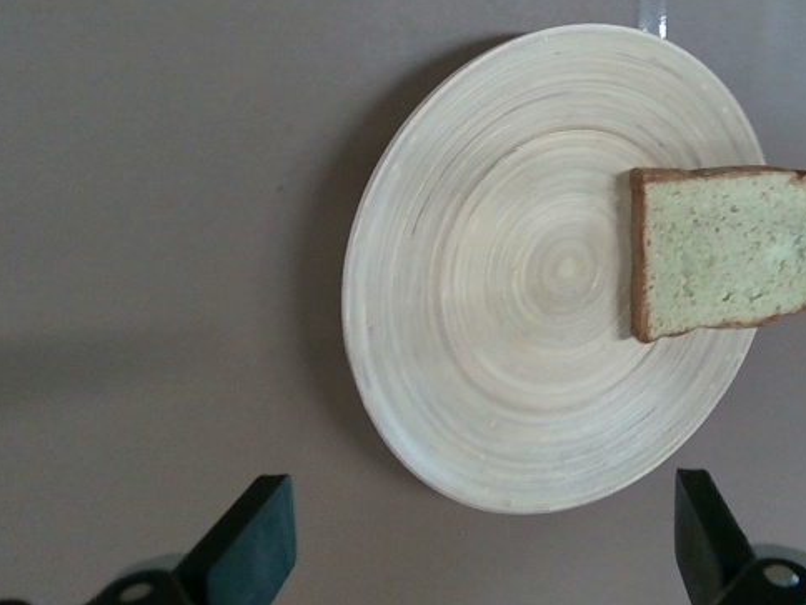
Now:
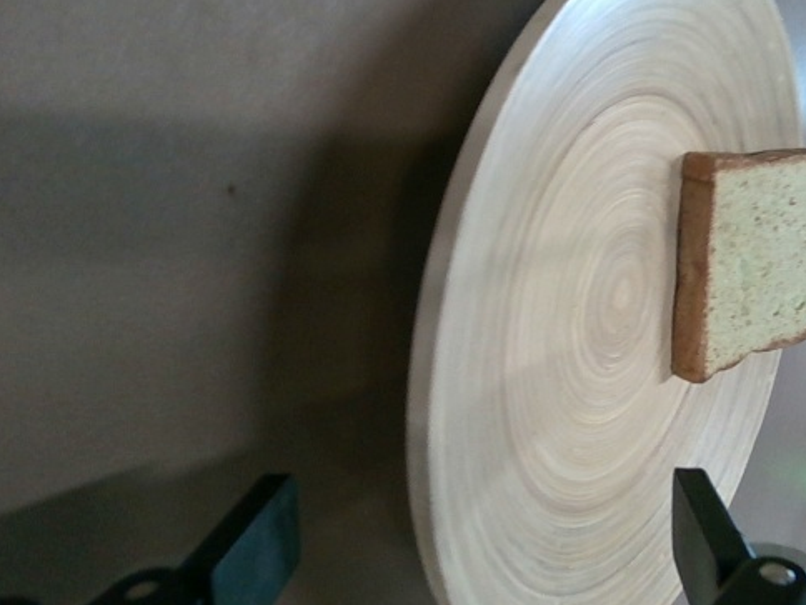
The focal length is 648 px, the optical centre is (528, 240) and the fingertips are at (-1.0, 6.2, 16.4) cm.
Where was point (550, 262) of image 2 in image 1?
[484, 238]
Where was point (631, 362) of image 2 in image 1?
[582, 318]
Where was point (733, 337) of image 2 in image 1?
[677, 312]
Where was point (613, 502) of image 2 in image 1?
[558, 413]
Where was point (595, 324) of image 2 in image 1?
[537, 284]
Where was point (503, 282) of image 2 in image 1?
[433, 245]
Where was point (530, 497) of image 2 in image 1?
[466, 385]
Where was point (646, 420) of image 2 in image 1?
[600, 365]
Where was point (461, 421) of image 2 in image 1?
[388, 316]
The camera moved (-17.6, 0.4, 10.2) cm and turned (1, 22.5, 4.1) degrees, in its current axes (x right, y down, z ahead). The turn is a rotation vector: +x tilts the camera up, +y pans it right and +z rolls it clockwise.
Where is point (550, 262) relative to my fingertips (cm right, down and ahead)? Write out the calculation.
In image 1: (484, 238)
Lens distortion: small
Without the rotation = (484, 238) rotated by (-1, -22.5, -4.1) degrees = (207, 263)
Parallax in x = 207 - 550 = -343 px
Pixels from centre = 207 - 528 = -321 px
Depth = (focal length * move right - pixels from centre * move ahead) / parallax = (648 * (-17.6) - (-321) * 10.2) / (-343) = (-11404.8 - (-3274.2)) / (-343) = -8130.6 / (-343) = 23.7 cm
Right of the camera = (x - centre x) * depth / focal length = (550 - 528) * 23.7 / 648 = 0.8 cm
Down from the camera = (y - centre y) * depth / focal length = (262 - 240) * 23.7 / 648 = 0.8 cm
Offset = (right, down, depth) - fingertips = (0.8, 0.8, 23.7) - (-1.0, 6.2, 16.4) = (1.8, -5.4, 7.3) cm
Would the fingertips close on that exact spot? no
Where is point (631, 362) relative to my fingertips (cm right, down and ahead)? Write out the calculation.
In image 1: (582, 318)
Lens distortion: small
Without the rotation = (582, 318) rotated by (-1, -22.5, -4.1) degrees = (327, 339)
Parallax in x = 327 - 631 = -304 px
Pixels from centre = 327 - 528 = -201 px
Depth = (focal length * move right - pixels from centre * move ahead) / parallax = (648 * (-17.6) - (-201) * 10.2) / (-304) = (-11404.8 - (-2050.2)) / (-304) = -9354.6 / (-304) = 30.8 cm
Right of the camera = (x - centre x) * depth / focal length = (631 - 528) * 30.8 / 648 = 4.9 cm
Down from the camera = (y - centre y) * depth / focal length = (362 - 240) * 30.8 / 648 = 5.8 cm
Offset = (right, down, depth) - fingertips = (4.9, 5.8, 30.8) - (-1.0, 6.2, 16.4) = (5.9, -0.4, 14.4) cm
Would the fingertips close on that exact spot? no
